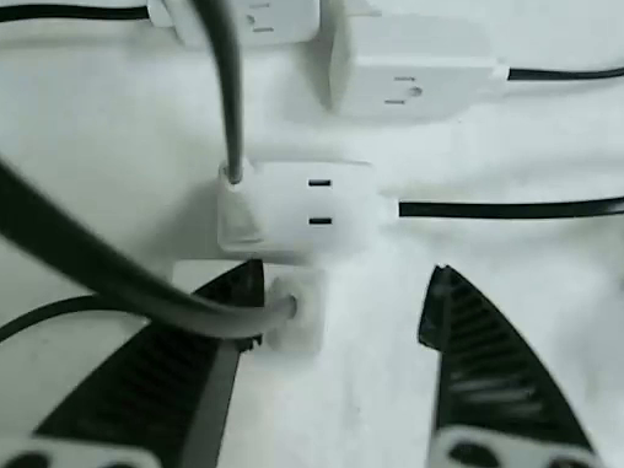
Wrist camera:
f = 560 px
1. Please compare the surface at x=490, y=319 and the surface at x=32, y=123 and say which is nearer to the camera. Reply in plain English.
Pretty sure it's the surface at x=490, y=319.
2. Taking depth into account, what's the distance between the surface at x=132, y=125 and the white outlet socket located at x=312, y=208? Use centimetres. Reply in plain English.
~7.4 centimeters
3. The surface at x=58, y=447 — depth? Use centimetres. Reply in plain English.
Its depth is about 7.5 centimeters.
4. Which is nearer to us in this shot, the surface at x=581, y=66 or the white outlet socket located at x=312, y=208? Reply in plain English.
I'd say the white outlet socket located at x=312, y=208.
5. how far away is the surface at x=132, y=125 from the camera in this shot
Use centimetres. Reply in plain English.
Somewhere near 19.6 centimeters.
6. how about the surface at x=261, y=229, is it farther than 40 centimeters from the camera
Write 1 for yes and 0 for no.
0
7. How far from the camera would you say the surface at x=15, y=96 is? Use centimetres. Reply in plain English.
Around 19.5 centimeters.
